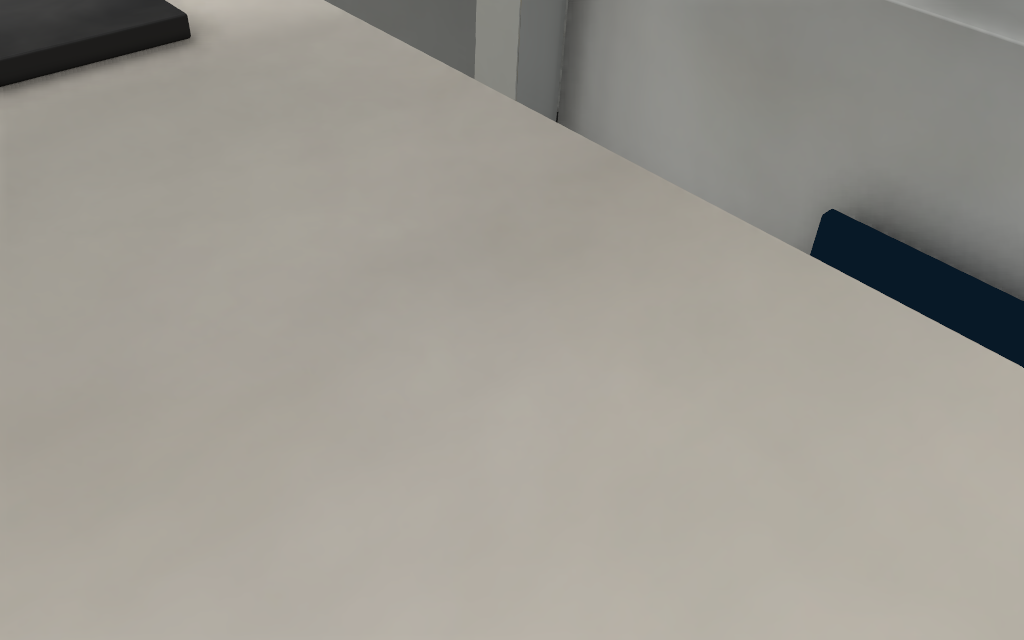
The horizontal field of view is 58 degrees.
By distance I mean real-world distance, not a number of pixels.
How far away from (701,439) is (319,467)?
0.123 metres

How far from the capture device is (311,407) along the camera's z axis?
0.308 metres

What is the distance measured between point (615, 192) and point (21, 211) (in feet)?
0.836

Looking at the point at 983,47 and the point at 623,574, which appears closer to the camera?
the point at 623,574

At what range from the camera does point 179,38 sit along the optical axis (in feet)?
1.726

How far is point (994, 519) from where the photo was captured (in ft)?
0.934

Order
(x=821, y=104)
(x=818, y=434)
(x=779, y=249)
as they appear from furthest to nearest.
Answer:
(x=821, y=104) > (x=779, y=249) > (x=818, y=434)

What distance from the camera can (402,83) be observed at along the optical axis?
50.0 cm

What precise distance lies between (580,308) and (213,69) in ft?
0.890

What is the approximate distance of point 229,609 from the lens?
0.814 feet

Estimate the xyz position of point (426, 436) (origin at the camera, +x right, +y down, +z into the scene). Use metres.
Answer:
(-0.028, 0.038, 0.300)

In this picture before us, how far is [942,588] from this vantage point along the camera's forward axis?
0.264m

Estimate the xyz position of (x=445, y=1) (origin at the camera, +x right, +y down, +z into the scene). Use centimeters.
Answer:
(-12.7, -60.6, 176.9)

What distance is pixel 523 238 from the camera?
0.391 metres

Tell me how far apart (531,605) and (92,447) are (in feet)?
0.479

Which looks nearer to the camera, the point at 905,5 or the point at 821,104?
the point at 905,5

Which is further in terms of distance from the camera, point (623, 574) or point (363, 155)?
point (363, 155)

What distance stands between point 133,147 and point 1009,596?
394mm

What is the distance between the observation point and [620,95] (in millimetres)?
858

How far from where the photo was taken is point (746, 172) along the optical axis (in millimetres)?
788

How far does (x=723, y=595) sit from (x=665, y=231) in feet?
0.598

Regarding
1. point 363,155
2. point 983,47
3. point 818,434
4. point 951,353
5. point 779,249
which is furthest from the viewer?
point 983,47

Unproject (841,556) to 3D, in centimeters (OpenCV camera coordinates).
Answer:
(9.6, 6.9, 27.1)
